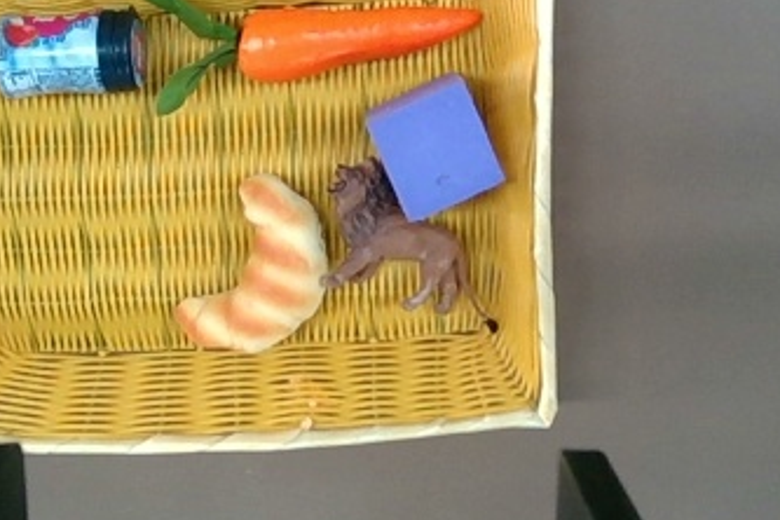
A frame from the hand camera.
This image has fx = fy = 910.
Question: In this picture, the striped croissant toy is left of the gripper or right?
A: left
B: right
Answer: A

Question: What forward advance puts the fingertips level with the striped croissant toy?
A: 7.2 inches
B: 14.6 inches
C: 29.5 inches
Answer: B

